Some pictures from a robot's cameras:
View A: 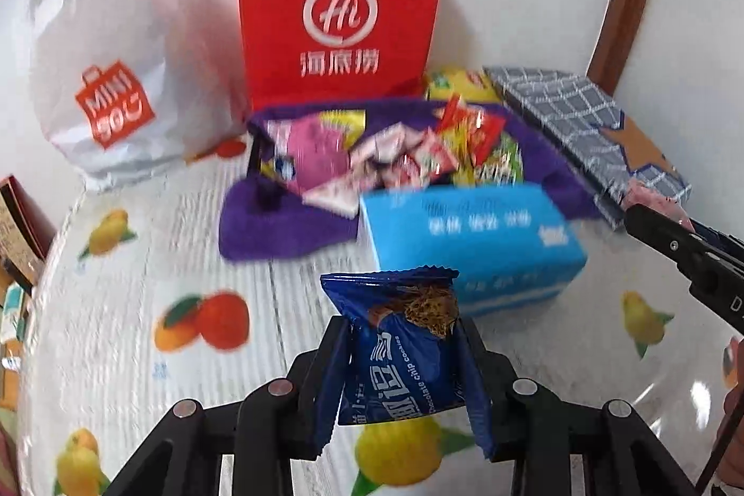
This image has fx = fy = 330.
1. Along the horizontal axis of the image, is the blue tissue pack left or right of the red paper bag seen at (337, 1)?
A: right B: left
A
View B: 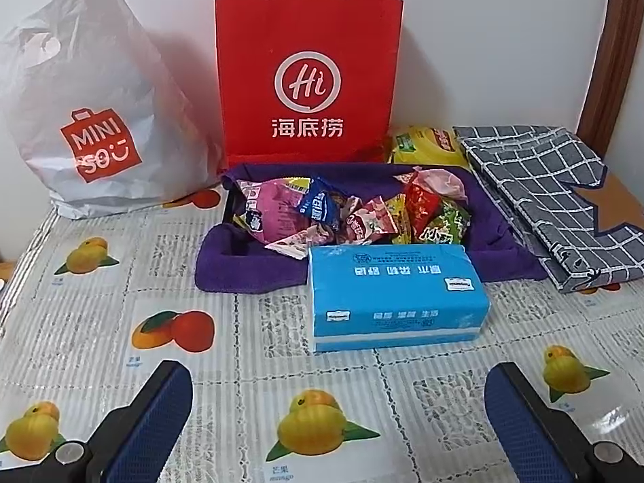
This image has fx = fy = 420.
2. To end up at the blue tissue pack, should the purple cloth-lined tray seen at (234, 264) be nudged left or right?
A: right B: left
A
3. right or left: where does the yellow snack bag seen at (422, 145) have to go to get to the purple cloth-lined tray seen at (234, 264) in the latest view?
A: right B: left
B
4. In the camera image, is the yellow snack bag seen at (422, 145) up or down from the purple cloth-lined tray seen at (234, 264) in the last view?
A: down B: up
B
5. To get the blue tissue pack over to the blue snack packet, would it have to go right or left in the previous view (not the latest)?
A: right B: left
B
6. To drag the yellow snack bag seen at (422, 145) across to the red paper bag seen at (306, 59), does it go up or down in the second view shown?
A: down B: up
B
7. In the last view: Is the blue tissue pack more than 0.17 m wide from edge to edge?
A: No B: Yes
A
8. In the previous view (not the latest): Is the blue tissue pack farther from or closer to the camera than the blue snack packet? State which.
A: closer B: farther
B
